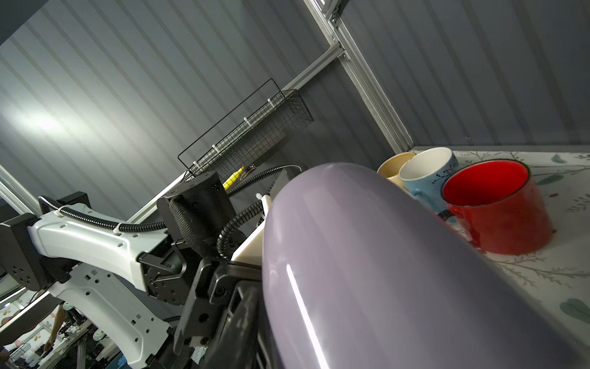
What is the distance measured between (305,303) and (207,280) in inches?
4.60

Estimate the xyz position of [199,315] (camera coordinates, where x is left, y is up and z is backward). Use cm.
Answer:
(6.1, -9.1, -14.8)

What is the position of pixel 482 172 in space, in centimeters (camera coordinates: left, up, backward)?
(-28.4, 1.0, -29.5)

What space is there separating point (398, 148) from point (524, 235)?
1.656 feet

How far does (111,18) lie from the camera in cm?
57.6

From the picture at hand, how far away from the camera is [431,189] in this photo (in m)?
0.326

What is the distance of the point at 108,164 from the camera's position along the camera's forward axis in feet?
2.051

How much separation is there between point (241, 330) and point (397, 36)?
0.624 m

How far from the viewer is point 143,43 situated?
23.34 inches

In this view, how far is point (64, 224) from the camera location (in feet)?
0.932

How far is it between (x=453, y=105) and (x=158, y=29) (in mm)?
799

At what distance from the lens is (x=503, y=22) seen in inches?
12.51

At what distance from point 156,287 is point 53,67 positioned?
2.401ft

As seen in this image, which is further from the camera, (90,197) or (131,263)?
(90,197)

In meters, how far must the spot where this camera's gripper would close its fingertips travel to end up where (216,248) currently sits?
0.135

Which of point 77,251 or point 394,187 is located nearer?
point 394,187

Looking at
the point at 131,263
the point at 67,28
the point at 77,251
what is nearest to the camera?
the point at 131,263

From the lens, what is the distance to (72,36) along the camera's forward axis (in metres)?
0.572

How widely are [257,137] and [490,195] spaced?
21.11 inches

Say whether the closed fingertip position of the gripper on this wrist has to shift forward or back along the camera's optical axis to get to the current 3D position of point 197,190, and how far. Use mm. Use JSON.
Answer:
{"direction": "forward", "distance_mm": 103}

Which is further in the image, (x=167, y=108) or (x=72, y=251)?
(x=167, y=108)

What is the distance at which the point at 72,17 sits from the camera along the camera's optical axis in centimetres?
56.6

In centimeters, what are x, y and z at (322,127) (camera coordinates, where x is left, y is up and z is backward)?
(-12.4, 16.2, -67.9)

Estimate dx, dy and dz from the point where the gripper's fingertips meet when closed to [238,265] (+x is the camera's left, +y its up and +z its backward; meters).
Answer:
(0.035, -0.012, -0.067)

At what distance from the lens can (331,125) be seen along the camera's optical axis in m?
0.684

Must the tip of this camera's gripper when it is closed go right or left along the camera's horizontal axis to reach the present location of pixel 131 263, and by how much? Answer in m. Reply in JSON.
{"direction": "left", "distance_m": 0.180}

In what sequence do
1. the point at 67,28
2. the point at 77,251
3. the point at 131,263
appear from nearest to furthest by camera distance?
1. the point at 131,263
2. the point at 77,251
3. the point at 67,28
